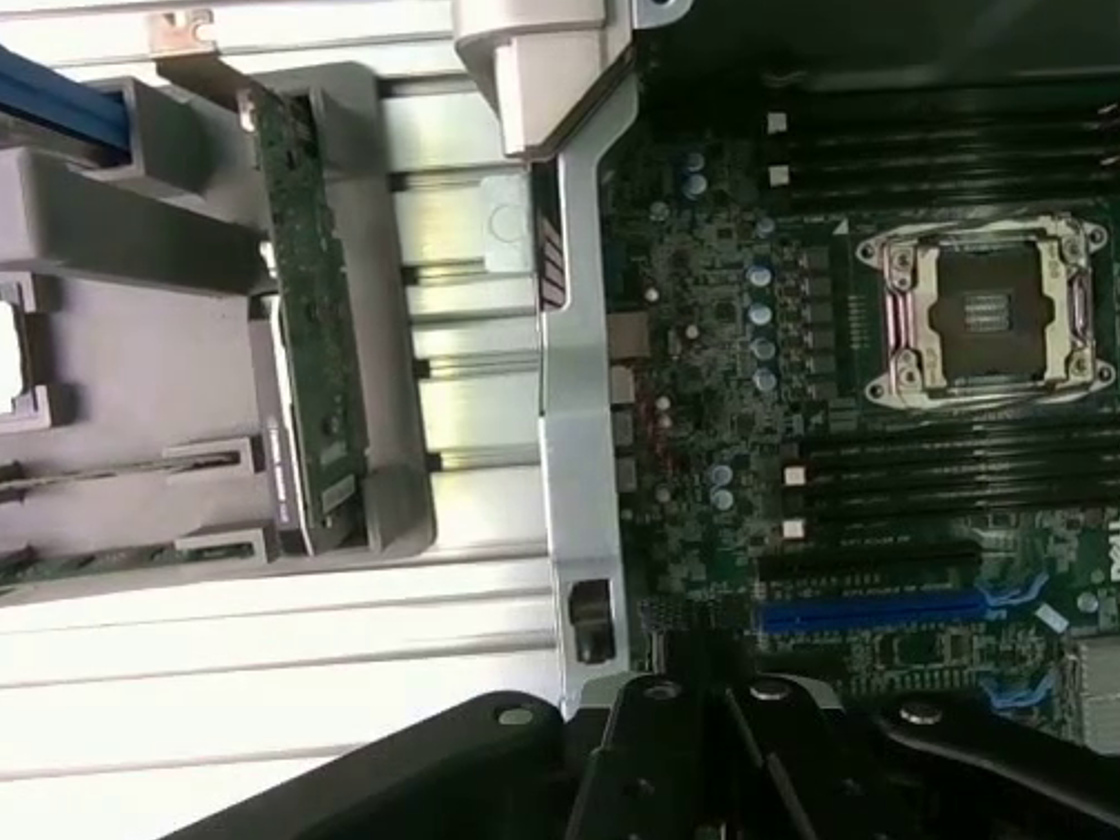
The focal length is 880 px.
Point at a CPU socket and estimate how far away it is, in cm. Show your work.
Pixel: (989, 310)
Edge pixels: (888, 318), (1092, 308)
Span in the image = √((1092 − 888)² + (318 − 308)²) = 204 px
Physical span ≈ 8.3 cm
Depth = focal length × physical span ÷ span in the image = 880 × 8.3 ÷ 204 = 35.8 cm
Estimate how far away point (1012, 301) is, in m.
0.350
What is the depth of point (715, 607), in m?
0.355
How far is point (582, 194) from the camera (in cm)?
21.7
